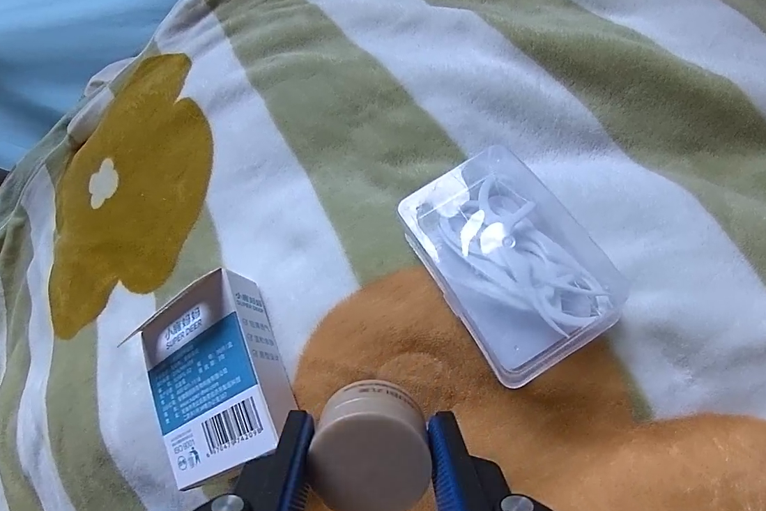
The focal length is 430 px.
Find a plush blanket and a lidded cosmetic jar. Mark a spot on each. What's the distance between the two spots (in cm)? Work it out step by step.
Plush blanket: at (682, 72), depth ≈ 13.4 cm
Lidded cosmetic jar: at (371, 459), depth ≈ 10.4 cm
Difference in the image plane ≈ 21.0 cm
Depth difference = 13.4 - 10.4 = 3.0 cm
Straight-line distance = √(difference in the image plane² + depth difference²) = √(21.0² + 3.0²) = 21.2 cm
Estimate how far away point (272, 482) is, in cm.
8.8
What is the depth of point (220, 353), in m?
0.176
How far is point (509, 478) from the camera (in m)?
0.148
